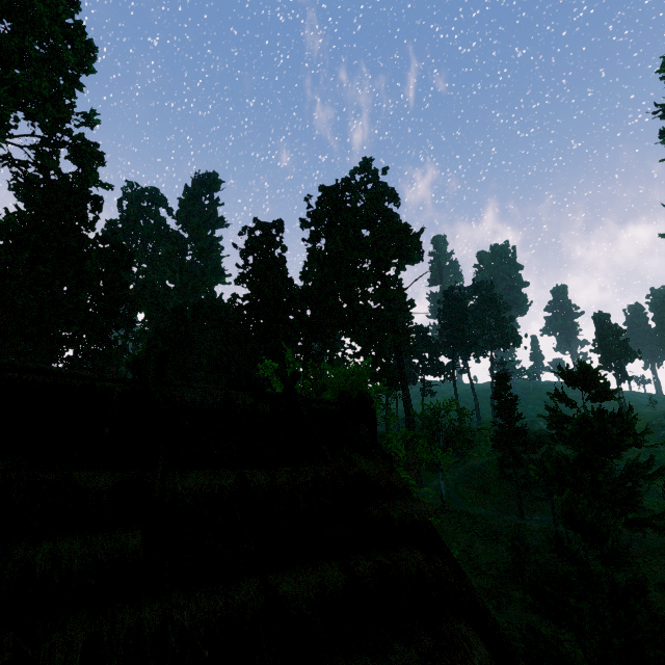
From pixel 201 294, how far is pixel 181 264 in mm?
7129

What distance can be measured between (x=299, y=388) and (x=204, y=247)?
70958mm

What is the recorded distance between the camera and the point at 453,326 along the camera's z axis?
233 ft

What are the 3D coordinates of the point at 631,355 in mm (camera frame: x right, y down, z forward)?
(62554, 4896, 69625)

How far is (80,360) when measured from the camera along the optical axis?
109ft

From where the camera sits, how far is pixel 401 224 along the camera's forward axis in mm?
46719

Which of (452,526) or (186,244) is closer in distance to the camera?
(452,526)

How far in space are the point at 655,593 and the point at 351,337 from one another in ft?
103

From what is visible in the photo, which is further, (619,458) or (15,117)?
(15,117)

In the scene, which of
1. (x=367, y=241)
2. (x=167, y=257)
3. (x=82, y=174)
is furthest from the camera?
(x=167, y=257)

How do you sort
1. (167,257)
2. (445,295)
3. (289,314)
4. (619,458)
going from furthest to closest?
(445,295)
(167,257)
(289,314)
(619,458)

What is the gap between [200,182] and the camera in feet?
262

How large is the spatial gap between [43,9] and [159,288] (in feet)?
139

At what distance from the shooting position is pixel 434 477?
51625 millimetres

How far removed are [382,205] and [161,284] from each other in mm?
48969

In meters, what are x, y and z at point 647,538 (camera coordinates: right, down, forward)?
(28.25, 18.47, 29.78)

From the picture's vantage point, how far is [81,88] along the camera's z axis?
119ft

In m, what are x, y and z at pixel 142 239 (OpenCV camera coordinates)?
(-41.81, -20.50, 73.31)

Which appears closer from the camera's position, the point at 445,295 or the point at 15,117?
the point at 15,117

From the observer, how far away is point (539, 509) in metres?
40.1

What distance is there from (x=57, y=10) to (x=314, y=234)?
31.6 metres

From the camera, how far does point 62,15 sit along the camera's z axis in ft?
103

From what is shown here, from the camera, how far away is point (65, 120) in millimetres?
27812
